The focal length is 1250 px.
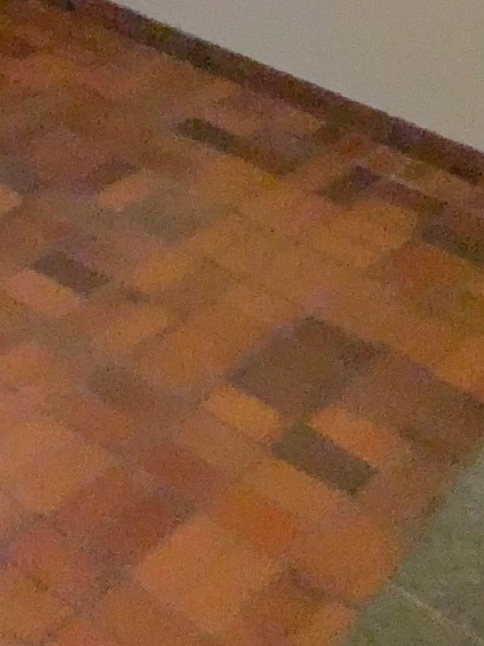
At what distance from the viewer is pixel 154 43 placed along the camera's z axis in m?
3.77

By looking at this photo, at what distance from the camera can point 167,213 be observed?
10.0 feet

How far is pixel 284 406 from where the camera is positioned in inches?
99.0

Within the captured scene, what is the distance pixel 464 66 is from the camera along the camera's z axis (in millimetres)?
3150

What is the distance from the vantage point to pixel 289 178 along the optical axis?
3.19m

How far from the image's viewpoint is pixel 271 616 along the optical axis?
2.11 meters

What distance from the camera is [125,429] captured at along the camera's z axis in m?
2.45

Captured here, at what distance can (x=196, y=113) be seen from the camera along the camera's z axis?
135 inches

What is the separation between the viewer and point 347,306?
2.78 m
